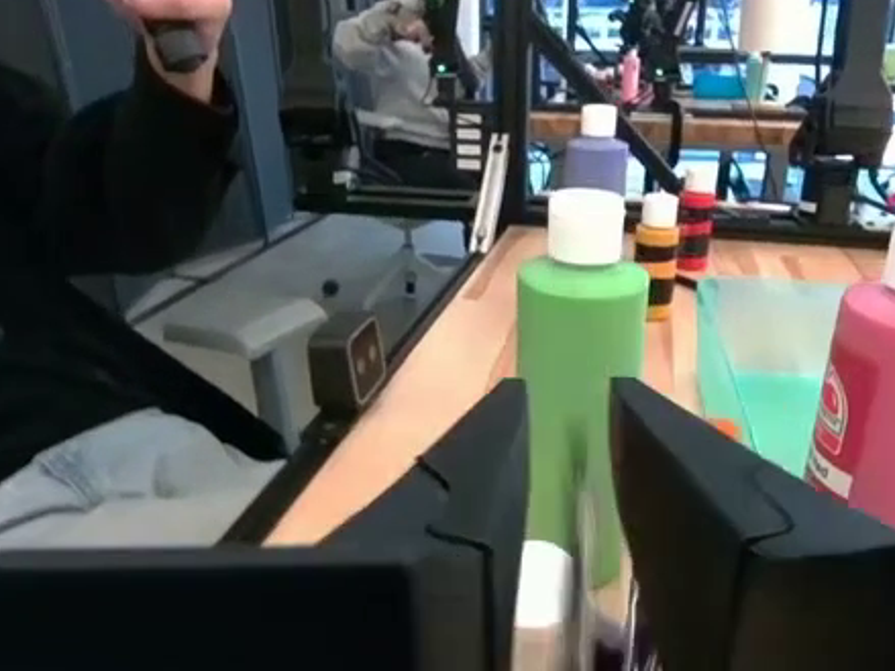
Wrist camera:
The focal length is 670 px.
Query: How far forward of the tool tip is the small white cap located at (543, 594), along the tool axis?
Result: Roughly 0.9 inches ahead of the tips.
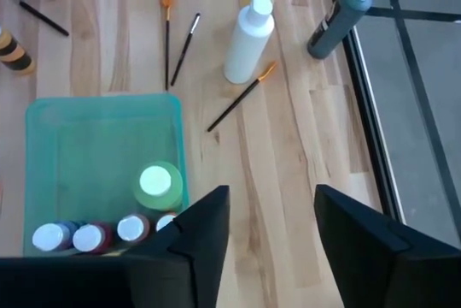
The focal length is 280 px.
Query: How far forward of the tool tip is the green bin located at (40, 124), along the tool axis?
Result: Roughly 10.2 inches ahead of the tips.
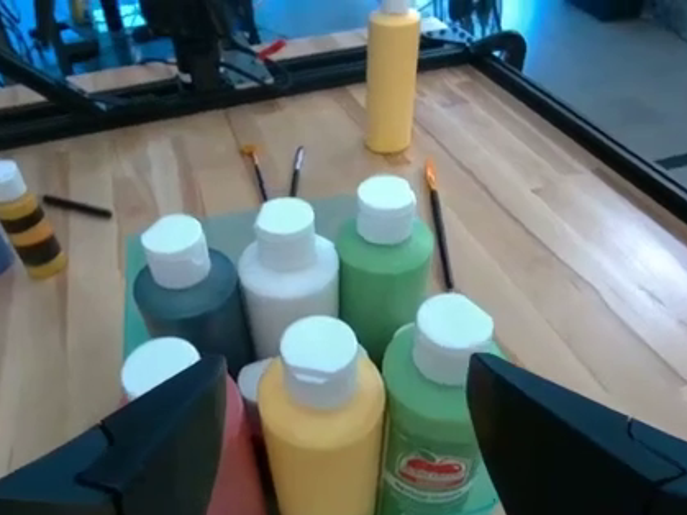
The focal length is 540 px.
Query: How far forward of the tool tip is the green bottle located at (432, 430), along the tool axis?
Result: Roughly 2.9 inches ahead of the tips.
